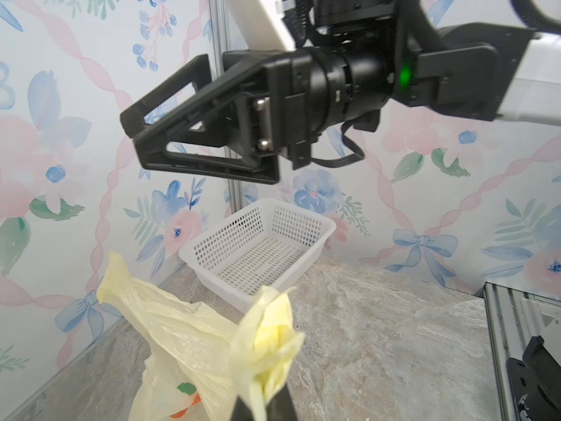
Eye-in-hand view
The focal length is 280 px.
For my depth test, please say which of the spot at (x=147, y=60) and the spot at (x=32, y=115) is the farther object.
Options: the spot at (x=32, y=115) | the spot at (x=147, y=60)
the spot at (x=147, y=60)
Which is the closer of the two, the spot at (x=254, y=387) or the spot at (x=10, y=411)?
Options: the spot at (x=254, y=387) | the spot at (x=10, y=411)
the spot at (x=254, y=387)
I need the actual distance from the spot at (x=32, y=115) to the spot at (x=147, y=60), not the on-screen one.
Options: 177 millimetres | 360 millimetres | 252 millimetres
252 millimetres
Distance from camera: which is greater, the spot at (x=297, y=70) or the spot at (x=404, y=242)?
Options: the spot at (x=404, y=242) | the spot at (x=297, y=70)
the spot at (x=404, y=242)
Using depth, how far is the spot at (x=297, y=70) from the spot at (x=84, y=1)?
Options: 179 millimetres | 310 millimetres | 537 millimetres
537 millimetres
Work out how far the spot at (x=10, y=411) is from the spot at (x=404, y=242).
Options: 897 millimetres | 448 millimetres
897 millimetres
